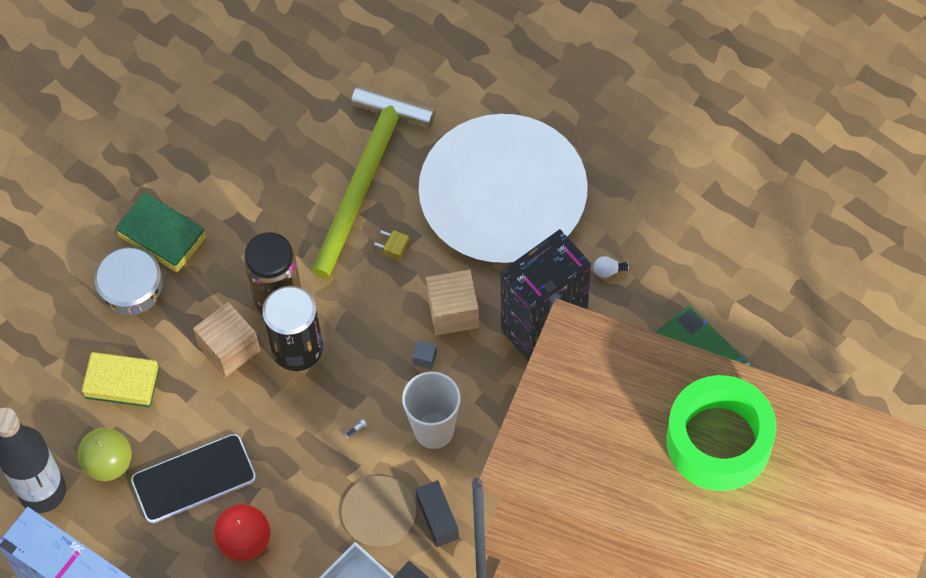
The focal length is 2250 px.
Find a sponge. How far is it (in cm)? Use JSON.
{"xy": [160, 232], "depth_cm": 291.7}
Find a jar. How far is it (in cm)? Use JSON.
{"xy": [270, 266], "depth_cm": 277.3}
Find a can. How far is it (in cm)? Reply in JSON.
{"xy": [129, 280], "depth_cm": 287.7}
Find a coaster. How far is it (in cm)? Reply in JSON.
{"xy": [378, 511], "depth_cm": 276.8}
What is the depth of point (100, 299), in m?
2.895
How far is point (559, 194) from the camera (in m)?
2.949
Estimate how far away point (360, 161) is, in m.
2.961
